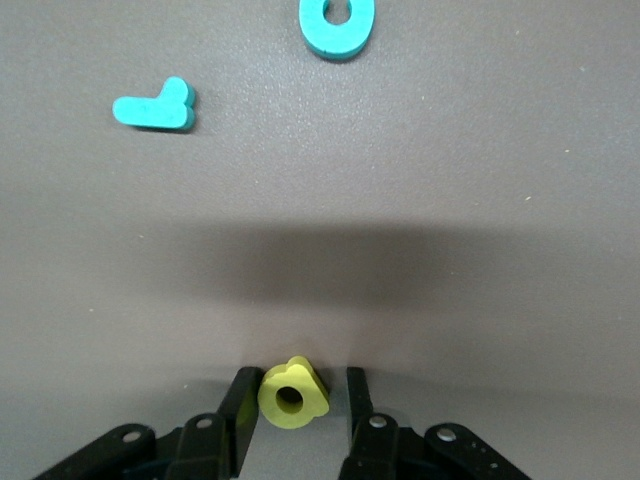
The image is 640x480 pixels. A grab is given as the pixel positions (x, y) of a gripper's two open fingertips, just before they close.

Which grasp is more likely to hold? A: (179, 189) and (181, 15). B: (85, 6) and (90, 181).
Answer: A

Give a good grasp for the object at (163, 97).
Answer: [[155, 46], [161, 159]]

